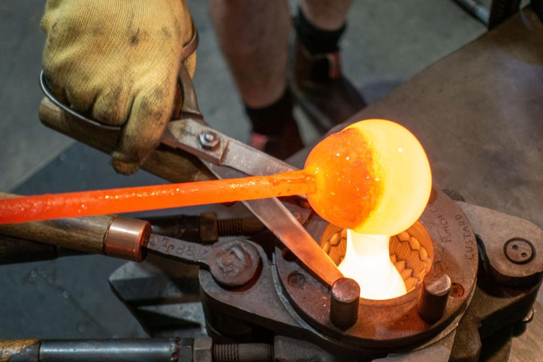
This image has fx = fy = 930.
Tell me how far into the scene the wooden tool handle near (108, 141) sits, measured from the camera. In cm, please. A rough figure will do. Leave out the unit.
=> 89
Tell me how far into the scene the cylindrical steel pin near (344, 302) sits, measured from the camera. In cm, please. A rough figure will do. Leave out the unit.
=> 74
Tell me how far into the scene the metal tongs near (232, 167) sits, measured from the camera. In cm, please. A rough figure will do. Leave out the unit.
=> 85
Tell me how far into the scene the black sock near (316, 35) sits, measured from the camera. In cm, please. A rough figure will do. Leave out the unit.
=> 142
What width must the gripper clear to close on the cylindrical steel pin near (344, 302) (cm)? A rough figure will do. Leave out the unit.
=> 2
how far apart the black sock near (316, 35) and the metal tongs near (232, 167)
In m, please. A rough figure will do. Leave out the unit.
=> 0.62
